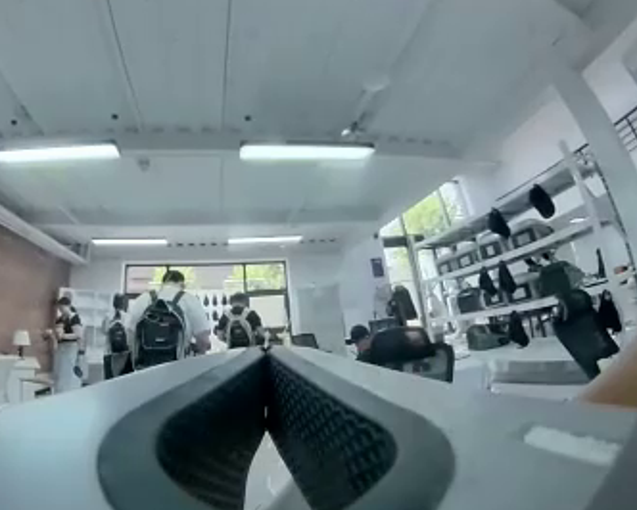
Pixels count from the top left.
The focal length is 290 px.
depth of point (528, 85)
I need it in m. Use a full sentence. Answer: The distance between the camera and point (528, 85) comes out to 2.3 meters.
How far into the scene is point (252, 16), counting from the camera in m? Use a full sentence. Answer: The camera sees point (252, 16) at a depth of 1.4 meters.
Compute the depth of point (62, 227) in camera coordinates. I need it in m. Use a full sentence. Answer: Looking through the camera, point (62, 227) is about 3.5 meters away.
